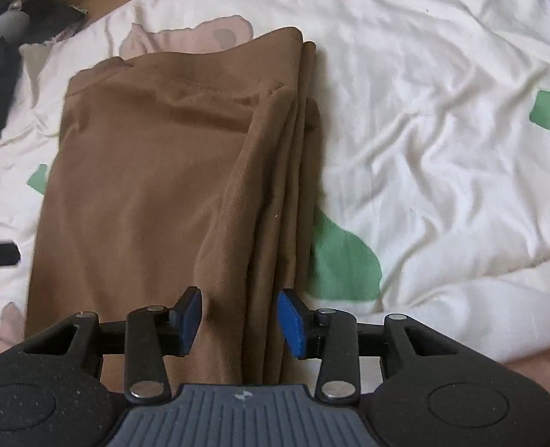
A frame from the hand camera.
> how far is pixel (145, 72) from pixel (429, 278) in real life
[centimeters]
About 29.0cm.
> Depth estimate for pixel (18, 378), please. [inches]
Roughly 1.9in from the viewpoint.
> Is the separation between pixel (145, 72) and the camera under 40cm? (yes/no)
yes
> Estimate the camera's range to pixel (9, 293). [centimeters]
Around 30.5cm.
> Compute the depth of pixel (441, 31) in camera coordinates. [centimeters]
Somewhere near 22.3cm.
